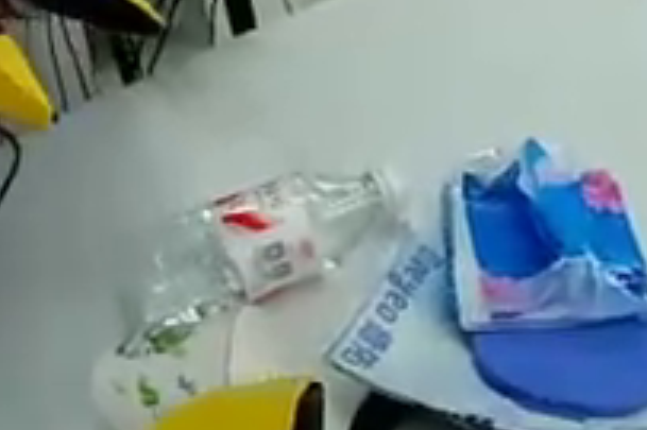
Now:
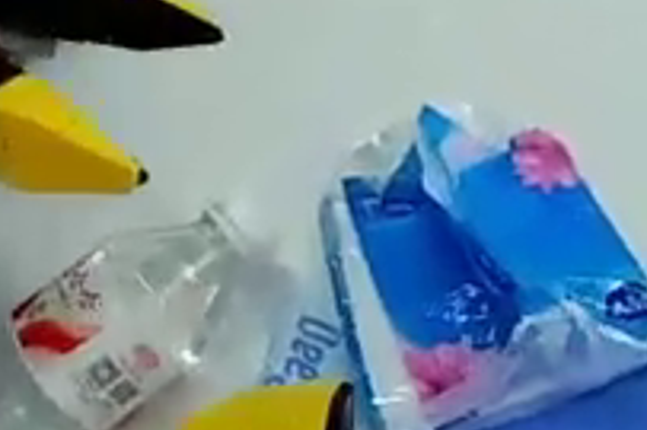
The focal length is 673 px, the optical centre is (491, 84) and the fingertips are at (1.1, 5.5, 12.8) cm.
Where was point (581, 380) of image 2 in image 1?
[588, 313]
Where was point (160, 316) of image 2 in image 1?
[323, 227]
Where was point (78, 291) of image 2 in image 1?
[270, 198]
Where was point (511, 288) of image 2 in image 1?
[560, 250]
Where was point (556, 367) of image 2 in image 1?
[573, 300]
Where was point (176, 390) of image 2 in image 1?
[313, 284]
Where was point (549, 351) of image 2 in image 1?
[571, 288]
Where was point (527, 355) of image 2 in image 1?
[557, 286]
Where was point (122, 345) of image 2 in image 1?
[294, 236]
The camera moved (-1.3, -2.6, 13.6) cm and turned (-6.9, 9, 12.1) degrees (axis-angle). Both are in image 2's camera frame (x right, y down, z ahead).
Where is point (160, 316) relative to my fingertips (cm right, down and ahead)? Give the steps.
Match in image 1: (323, 227)
Lens distortion: too large to triangulate
Estimated depth ≈ 21.9 cm
Right of the camera ≈ -12.4 cm
Down from the camera ≈ 8.7 cm
Offset = (right, down, depth) - fingertips = (-12.4, 8.7, 21.9) - (1.1, 5.5, 12.8) = (-13.5, 3.2, 9.1) cm
Between the fingers? no
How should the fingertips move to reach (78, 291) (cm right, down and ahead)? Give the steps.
Match in image 1: (270, 198)
Lens distortion: too large to triangulate
Estimated depth ≈ 20.8 cm
Right of the camera ≈ -15.5 cm
Down from the camera ≈ 7.8 cm
Offset = (right, down, depth) - fingertips = (-15.5, 7.8, 20.8) - (1.1, 5.5, 12.8) = (-16.6, 2.3, 8.0) cm
Between the fingers? no
